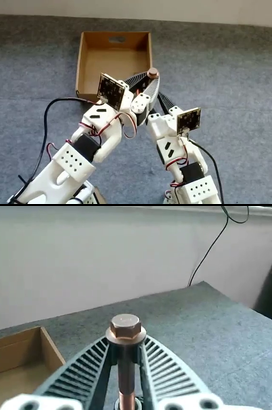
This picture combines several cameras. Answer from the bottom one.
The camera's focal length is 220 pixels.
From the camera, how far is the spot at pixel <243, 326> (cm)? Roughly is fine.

54 cm

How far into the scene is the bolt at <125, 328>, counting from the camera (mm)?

110 mm

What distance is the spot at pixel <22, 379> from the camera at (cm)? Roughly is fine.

33 cm

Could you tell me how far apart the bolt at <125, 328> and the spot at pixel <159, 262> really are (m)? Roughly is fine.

0.49 m

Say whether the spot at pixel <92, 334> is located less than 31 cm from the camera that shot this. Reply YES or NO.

NO

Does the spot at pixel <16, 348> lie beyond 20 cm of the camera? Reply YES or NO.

YES

